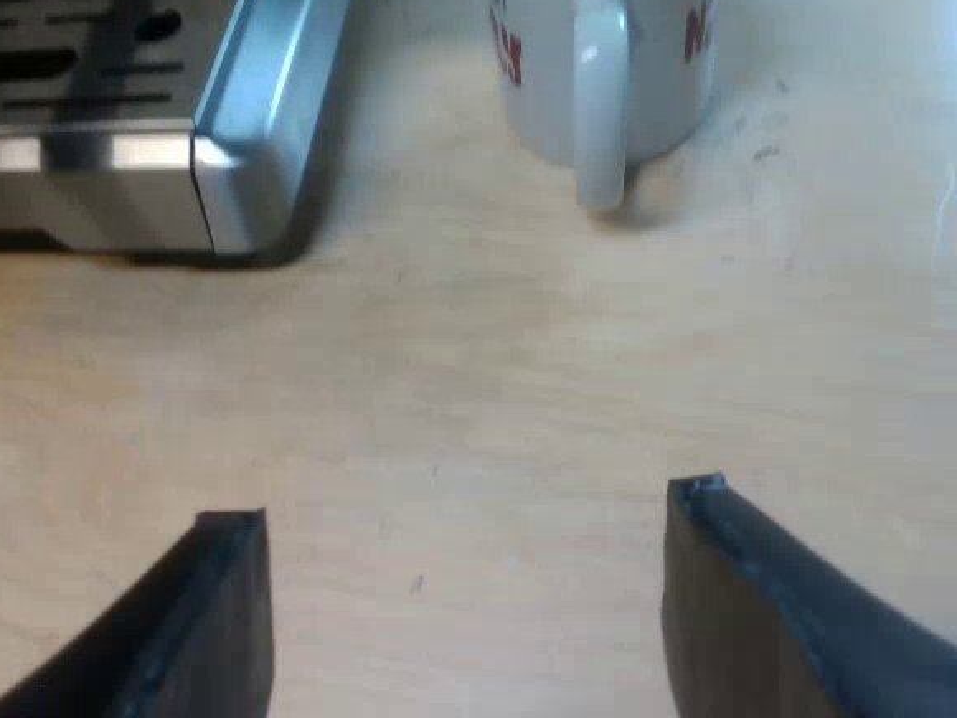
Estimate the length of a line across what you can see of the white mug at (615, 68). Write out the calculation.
Physical size ≈ 7.6 cm
Edges: (500, 68), (713, 68)
Apparent size = 713 - 500 = 213 px
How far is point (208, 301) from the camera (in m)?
0.372
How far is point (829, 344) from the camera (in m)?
0.322
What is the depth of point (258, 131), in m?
0.344
